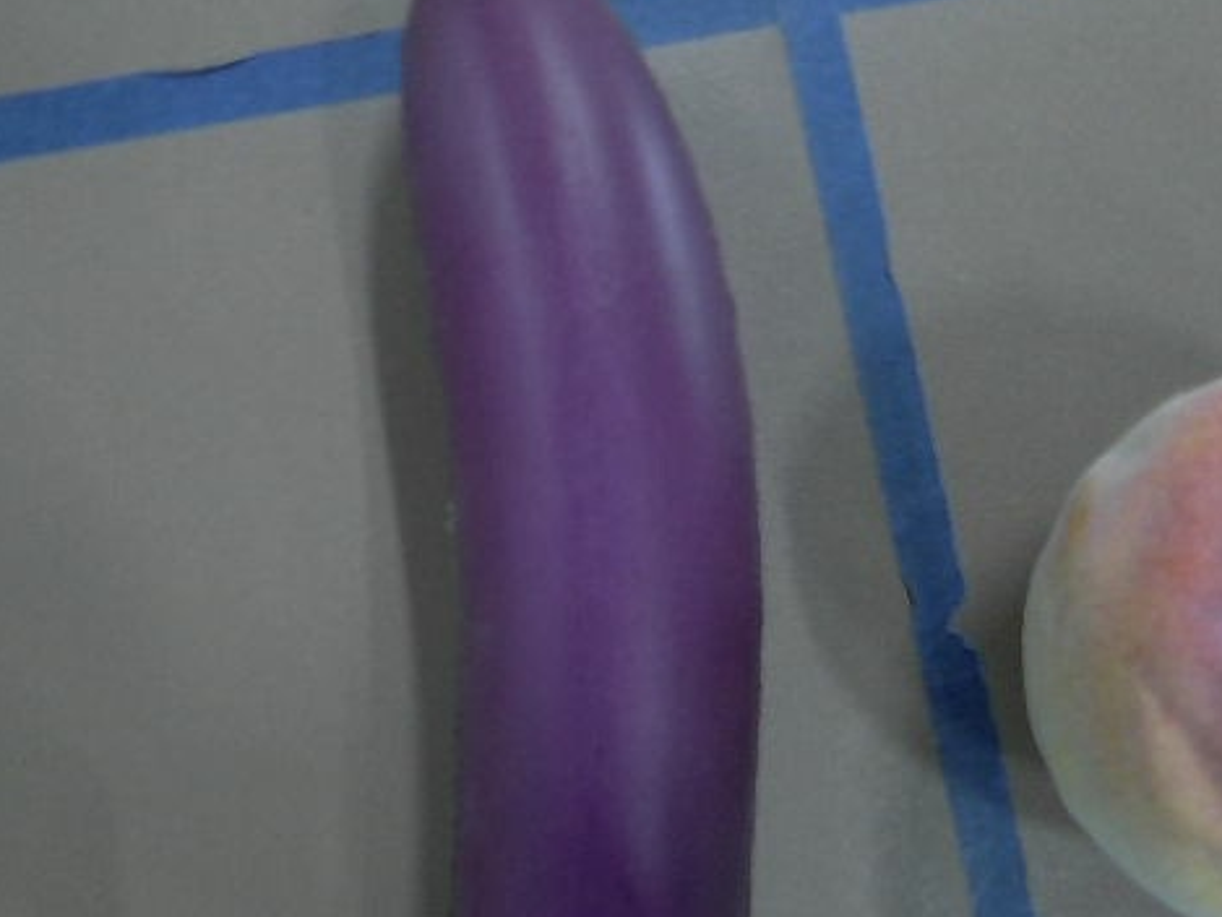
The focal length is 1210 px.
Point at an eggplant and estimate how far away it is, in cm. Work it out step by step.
Position in the image: (582, 303)
Endpoints: (457, 527), (753, 514)
Size in pixels = sqrt((753 - 457)^2 + (527 - 514)^2) = 296 px
Real size: about 4.0 cm
Distance from the camera = focal length * real size / size in pixels = 1210 * 4.0 / 296 = 16.4 cm
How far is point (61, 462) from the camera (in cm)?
18.1
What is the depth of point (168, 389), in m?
0.182
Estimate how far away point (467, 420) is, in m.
0.162
